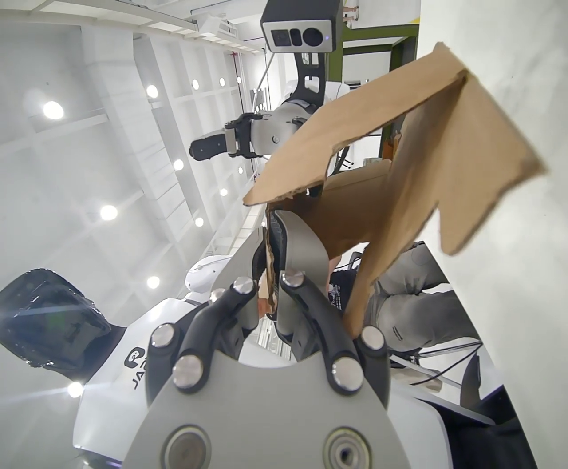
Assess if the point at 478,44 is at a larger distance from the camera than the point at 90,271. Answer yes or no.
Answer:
No.
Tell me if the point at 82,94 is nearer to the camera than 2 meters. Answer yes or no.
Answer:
No.
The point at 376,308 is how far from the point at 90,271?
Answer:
Roughly 4.70 meters.
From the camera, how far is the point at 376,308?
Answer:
0.81 meters or so.
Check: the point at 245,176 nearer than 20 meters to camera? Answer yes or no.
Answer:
Yes.
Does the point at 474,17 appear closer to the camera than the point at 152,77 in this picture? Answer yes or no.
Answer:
Yes.
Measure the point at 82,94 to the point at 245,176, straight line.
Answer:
Roughly 4.45 meters in a straight line.
